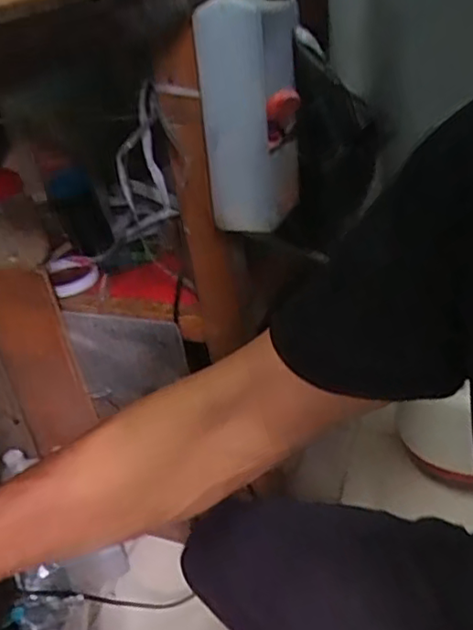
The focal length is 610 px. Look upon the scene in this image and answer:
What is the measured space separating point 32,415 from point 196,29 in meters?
0.62

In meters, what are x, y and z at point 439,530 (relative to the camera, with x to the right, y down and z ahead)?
(0.187, 0.199, 0.563)

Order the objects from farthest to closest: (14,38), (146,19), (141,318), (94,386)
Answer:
1. (94,386)
2. (141,318)
3. (146,19)
4. (14,38)

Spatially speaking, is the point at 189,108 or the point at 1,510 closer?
the point at 1,510

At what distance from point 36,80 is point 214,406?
0.23 meters

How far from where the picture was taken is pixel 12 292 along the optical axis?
0.79 meters

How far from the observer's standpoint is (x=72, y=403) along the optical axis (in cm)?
93.8

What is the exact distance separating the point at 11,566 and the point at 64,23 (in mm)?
332

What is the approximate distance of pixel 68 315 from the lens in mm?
754

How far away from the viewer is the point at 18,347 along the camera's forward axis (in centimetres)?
83.9

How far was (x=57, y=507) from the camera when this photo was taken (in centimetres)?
37.7

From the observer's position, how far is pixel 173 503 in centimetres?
39.9

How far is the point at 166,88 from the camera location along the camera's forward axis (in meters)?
0.53

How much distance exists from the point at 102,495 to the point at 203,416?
0.263 ft

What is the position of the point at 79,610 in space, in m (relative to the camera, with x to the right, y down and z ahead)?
(-0.176, 0.331, 0.681)

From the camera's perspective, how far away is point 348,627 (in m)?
0.55

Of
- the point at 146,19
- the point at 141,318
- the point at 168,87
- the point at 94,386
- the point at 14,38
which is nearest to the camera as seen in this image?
the point at 14,38

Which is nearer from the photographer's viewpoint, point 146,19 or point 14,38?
point 14,38

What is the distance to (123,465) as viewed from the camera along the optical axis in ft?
1.27

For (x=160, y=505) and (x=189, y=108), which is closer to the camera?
(x=160, y=505)

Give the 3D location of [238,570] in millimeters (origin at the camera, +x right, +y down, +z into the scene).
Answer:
(2, 246, 589)

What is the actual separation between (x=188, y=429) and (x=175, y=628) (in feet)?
1.85

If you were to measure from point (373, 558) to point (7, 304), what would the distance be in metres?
0.54
